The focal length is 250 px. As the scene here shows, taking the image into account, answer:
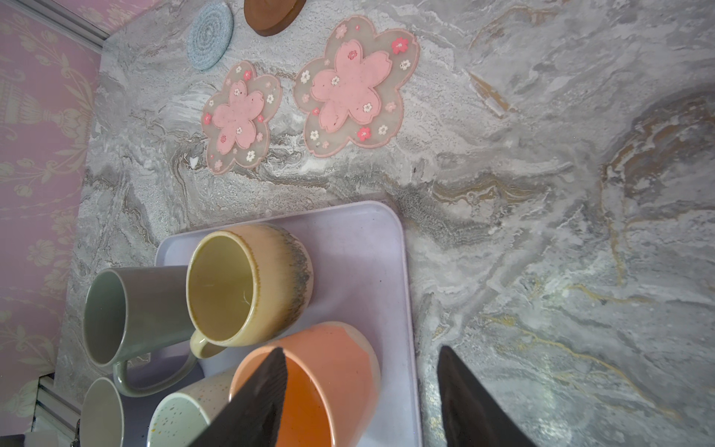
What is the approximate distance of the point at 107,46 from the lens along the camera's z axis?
0.569m

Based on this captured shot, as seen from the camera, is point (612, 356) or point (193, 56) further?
point (193, 56)

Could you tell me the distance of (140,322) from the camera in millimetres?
220

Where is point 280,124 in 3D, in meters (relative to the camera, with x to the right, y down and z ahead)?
(-0.101, -0.112, 0.322)

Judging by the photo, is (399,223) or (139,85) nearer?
(399,223)

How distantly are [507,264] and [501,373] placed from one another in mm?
79

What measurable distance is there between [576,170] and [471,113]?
3.57 inches

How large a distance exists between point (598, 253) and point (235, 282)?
305 mm

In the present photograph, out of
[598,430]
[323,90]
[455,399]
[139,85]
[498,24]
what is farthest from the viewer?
[139,85]

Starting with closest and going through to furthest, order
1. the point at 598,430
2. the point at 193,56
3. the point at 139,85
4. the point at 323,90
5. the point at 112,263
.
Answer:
the point at 598,430, the point at 323,90, the point at 193,56, the point at 112,263, the point at 139,85

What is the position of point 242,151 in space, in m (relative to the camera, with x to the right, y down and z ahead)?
(-0.160, -0.085, 0.344)

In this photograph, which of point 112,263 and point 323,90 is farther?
point 112,263

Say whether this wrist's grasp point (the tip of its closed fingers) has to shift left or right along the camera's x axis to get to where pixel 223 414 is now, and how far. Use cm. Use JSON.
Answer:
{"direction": "left", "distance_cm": 3.4}

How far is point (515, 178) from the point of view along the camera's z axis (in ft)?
0.675

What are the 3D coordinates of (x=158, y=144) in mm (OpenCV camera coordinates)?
(-348, -119, 436)

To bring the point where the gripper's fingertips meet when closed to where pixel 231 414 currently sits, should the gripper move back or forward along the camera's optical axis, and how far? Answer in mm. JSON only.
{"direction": "back", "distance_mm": 31}

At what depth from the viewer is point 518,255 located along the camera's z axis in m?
0.199

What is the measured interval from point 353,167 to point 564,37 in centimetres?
20.3

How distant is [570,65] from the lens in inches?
7.78

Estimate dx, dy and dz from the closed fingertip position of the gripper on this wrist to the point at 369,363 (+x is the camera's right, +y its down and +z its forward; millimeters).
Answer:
(10, 60, 109)

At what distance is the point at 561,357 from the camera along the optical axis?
182 millimetres

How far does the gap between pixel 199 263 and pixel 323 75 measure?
0.233m

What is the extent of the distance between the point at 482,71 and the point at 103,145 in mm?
709

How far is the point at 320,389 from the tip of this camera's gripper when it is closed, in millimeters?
76

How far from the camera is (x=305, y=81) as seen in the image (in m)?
0.309

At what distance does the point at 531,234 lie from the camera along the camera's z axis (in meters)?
0.197

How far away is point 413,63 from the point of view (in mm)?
253
